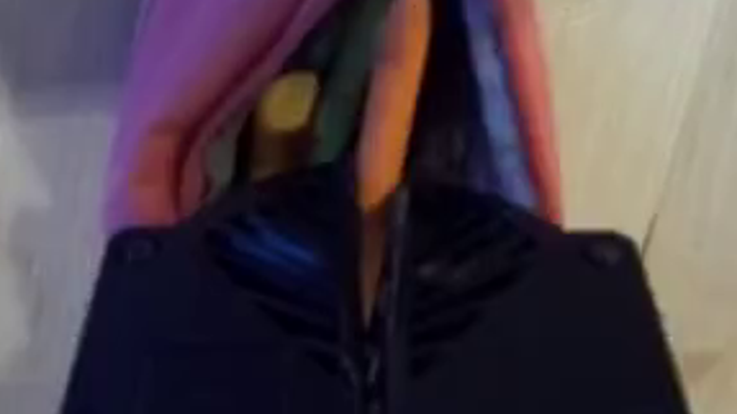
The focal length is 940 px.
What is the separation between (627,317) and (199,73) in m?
0.11

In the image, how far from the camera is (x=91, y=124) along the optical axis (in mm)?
265

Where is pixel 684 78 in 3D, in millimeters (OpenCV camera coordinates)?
(106, -43, 314)

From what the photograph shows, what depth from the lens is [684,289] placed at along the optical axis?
0.34m

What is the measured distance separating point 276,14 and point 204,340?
8.2cm

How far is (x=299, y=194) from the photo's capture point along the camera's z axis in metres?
0.18

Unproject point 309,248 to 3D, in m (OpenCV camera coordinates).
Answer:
(-0.011, 0.007, 0.169)

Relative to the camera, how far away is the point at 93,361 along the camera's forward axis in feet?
0.47

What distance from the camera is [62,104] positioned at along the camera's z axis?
26.1 cm

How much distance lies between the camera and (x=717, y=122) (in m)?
0.32

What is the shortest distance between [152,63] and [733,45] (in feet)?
0.66

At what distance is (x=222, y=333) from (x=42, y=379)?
158 mm

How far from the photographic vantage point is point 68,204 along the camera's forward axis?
27.0 centimetres

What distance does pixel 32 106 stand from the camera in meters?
0.26

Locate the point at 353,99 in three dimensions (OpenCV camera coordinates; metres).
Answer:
(-0.004, -0.028, 0.238)

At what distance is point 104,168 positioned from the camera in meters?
0.27

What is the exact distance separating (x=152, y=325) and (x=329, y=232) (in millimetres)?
37
